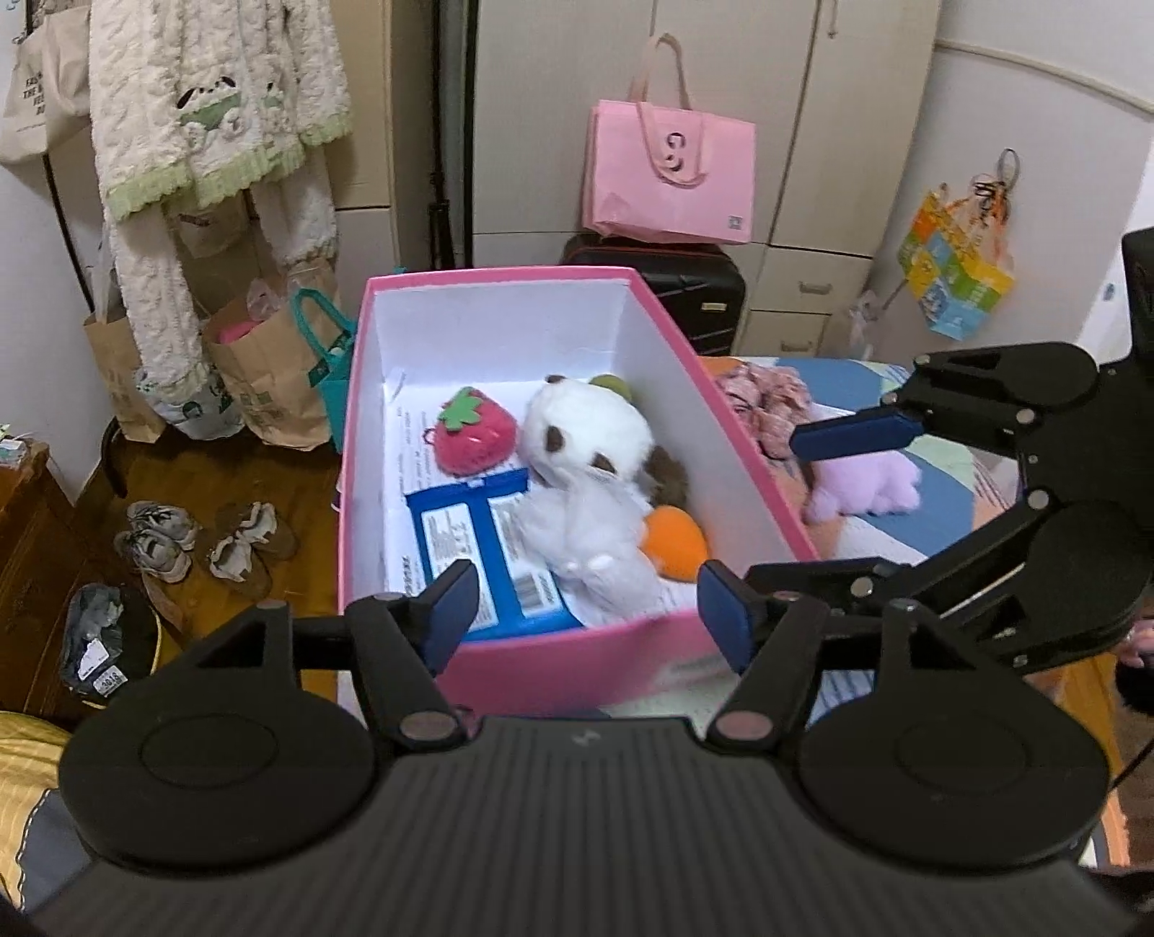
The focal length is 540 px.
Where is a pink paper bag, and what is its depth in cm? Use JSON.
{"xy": [667, 174], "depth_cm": 89.9}
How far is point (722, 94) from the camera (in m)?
0.893
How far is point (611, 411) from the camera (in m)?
0.337
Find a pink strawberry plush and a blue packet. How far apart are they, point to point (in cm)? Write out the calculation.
Pink strawberry plush: at (474, 434), depth ≈ 35.6 cm
Blue packet: at (467, 518), depth ≈ 33.0 cm
Offset across the image ≈ 5.3 cm
Depth offset = 35.6 - 33.0 = 2.6 cm
Straight-line distance = √(offset across the image² + depth offset²) = √(5.3² + 2.6²) = 5.9 cm
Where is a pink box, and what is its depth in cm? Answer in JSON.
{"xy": [514, 326], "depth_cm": 41.2}
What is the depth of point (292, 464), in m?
1.177
